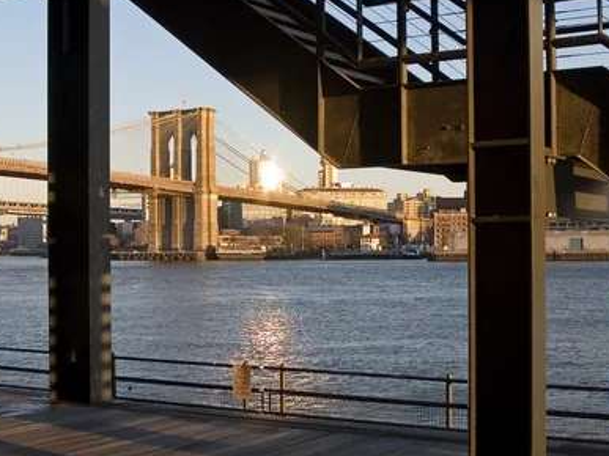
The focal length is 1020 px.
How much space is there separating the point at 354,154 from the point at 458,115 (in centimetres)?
97

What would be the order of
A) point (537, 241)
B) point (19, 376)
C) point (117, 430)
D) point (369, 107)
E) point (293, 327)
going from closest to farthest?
point (537, 241), point (369, 107), point (117, 430), point (19, 376), point (293, 327)

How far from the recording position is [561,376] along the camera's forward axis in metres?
37.1

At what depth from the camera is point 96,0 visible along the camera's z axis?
45.3 feet

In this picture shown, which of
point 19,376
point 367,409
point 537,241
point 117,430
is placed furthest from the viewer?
point 19,376

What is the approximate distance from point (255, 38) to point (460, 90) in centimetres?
200

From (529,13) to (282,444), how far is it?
5.89m

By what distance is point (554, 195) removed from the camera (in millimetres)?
8286

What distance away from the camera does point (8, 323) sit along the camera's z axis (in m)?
63.1

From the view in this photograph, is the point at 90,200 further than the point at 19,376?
No

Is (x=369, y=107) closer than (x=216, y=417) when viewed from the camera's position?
Yes

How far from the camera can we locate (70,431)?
39.2 ft

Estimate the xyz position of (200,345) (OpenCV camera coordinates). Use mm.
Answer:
(-5104, 5765, 50042)

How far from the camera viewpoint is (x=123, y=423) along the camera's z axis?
41.1ft

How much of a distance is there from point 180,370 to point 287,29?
3037 cm

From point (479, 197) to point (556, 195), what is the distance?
1436mm

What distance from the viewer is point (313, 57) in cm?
868

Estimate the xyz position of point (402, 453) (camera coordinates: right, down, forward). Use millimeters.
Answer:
(1017, 2354, 10566)

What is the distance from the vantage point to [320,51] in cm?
872

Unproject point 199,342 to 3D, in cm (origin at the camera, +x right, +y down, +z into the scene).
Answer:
(-532, 576, 5142)

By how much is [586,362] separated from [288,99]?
115ft

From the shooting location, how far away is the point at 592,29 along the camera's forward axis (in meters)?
7.75

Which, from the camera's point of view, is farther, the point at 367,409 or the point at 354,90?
the point at 367,409
